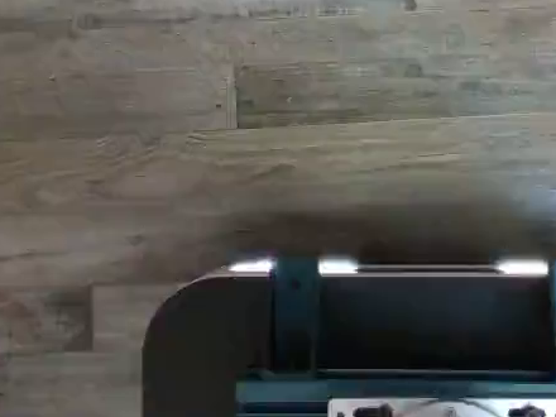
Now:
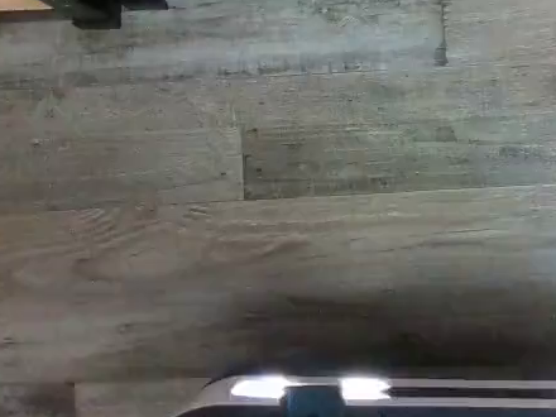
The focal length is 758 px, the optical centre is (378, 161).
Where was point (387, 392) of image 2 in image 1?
[355, 270]
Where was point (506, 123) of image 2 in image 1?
[467, 60]
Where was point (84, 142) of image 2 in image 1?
[95, 77]
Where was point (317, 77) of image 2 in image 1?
[302, 20]
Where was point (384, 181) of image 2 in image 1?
[361, 112]
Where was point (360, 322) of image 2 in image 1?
[340, 234]
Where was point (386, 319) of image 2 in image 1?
[362, 231]
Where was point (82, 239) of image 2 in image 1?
[96, 163]
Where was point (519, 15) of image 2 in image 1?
out of view
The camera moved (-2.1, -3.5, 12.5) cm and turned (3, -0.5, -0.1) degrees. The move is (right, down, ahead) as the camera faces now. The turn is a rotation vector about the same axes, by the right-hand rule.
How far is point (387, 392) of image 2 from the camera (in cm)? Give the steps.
Same point in image 1: (355, 270)
Lens distortion: small
Without the rotation = (355, 270) rotated by (-3, 0.5, 0.1) degrees = (361, 311)
Disparity in y = 311 − 392 = -81 px
Pixels from centre = 311 − 161 = 150 px
Depth = (focal length × move down − pixels from centre × move ahead) ÷ disparity = (758 × (-3.5) − 150 × 12.5) ÷ (-81) = (-2653 − 1875) ÷ (-81) = -4528 ÷ (-81) = 55.9 cm
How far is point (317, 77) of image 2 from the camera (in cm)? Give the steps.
Same point in image 1: (302, 20)
Lens distortion: small
Without the rotation = (302, 20) rotated by (-3, 0.5, 0.1) degrees = (309, 61)
Disparity in y = 61 − 77 = -16 px
Pixels from centre = 61 − 161 = -100 px
Depth = (focal length × move down − pixels from centre × move ahead) ÷ disparity = (758 × (-3.5) − (-100) × 12.5) ÷ (-16) = (-2653 − (-1250)) ÷ (-16) = -1403 ÷ (-16) = 87.7 cm
